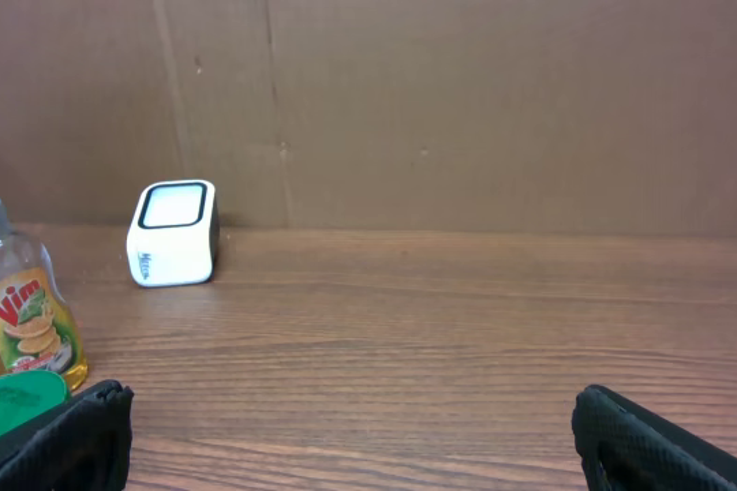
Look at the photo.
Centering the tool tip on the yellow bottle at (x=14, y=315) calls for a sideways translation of 10 in to the left.
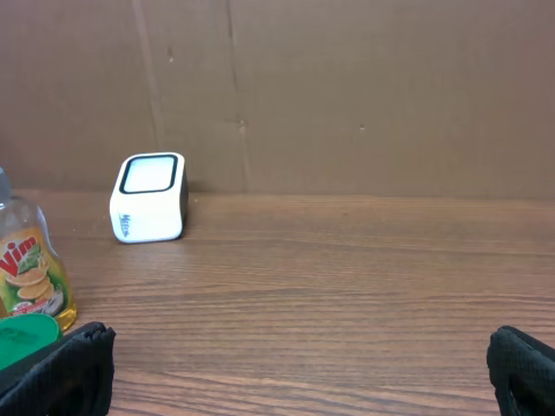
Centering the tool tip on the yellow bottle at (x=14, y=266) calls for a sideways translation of 10 in to the left.
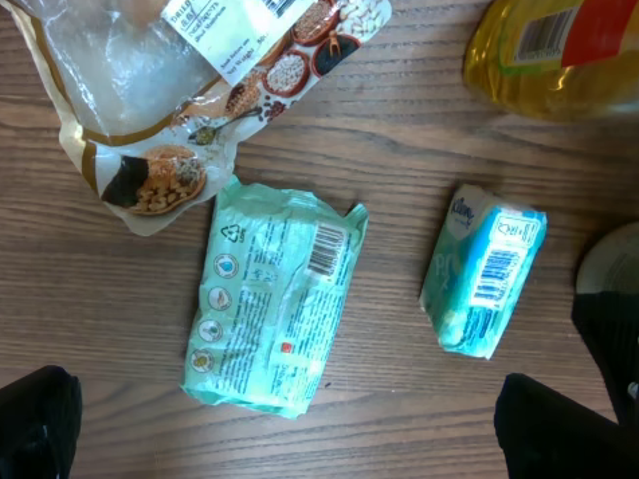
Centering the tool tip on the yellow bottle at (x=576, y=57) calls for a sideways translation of 4 in to the right.
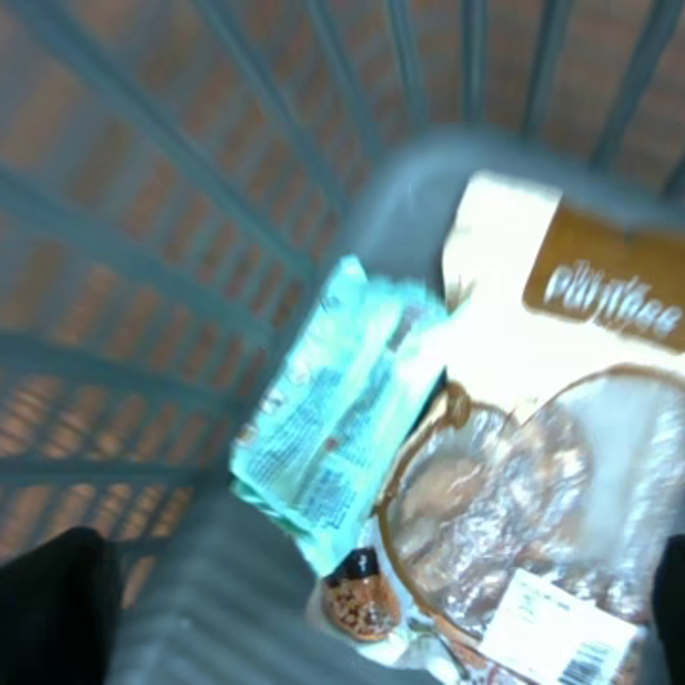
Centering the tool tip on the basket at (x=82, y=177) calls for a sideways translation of 3 in to the left.
